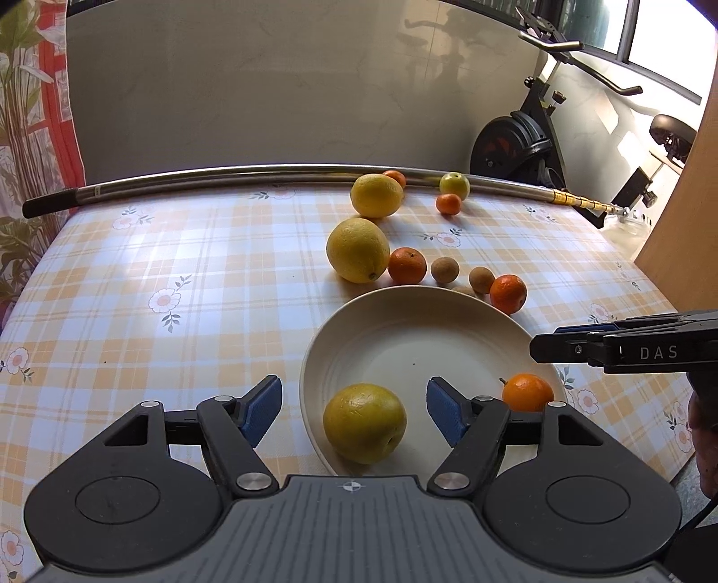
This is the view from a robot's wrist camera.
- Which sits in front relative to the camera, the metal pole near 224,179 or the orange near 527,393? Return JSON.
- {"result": "orange"}
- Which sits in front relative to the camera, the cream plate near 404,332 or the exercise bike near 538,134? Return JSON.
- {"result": "cream plate"}
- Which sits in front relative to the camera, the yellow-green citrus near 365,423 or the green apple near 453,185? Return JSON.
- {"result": "yellow-green citrus"}
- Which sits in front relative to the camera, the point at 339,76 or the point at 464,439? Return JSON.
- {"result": "point at 464,439"}
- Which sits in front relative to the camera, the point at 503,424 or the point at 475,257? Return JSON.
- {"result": "point at 503,424"}
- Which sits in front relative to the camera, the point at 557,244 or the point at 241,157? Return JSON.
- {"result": "point at 557,244"}
